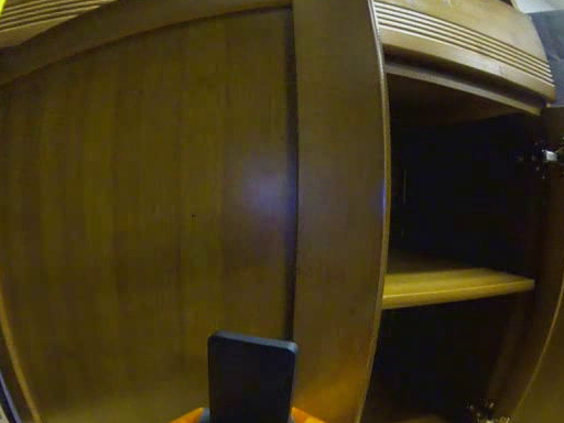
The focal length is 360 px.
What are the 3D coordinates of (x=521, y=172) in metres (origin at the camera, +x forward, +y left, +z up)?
(0.356, -0.293, 0.061)

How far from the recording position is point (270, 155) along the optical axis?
0.14m

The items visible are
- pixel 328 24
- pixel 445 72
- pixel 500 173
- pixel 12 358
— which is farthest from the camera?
pixel 500 173

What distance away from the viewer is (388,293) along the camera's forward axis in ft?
0.98

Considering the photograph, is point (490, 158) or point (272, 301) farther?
point (490, 158)

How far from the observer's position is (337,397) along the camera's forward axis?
141 millimetres

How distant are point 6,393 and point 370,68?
589 millimetres

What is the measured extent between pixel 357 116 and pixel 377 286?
0.08m

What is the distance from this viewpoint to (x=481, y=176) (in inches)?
17.05

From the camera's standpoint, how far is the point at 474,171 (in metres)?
0.45

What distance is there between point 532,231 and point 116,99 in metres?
0.43

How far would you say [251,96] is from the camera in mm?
144

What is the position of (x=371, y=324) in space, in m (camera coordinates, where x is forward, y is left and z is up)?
(0.137, -0.039, -0.052)

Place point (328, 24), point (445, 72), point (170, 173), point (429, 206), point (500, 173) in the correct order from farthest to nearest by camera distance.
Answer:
point (429, 206)
point (500, 173)
point (445, 72)
point (170, 173)
point (328, 24)

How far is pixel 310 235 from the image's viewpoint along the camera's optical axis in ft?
0.47

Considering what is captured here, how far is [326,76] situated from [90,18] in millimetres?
147

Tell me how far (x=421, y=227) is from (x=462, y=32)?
375 millimetres

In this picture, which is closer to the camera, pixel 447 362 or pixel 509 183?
pixel 509 183

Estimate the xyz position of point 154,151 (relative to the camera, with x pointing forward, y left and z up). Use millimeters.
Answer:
(156, 59, 33)

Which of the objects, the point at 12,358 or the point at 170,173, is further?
the point at 12,358

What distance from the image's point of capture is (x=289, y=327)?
148 mm

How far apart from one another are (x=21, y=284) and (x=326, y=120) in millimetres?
237

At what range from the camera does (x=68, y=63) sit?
0.17 meters
